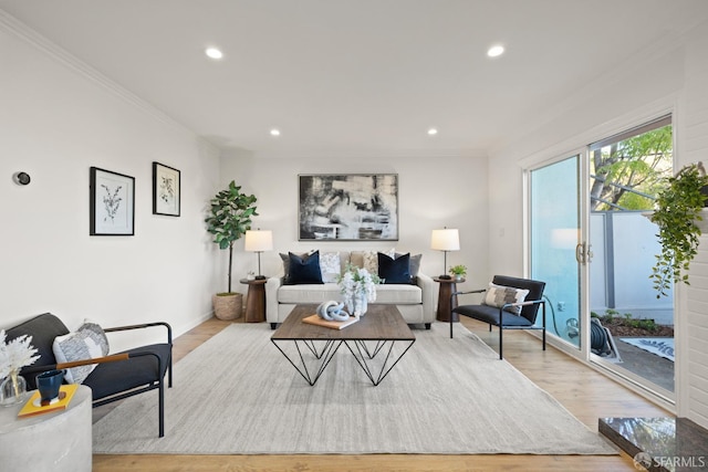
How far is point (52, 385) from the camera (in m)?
1.477
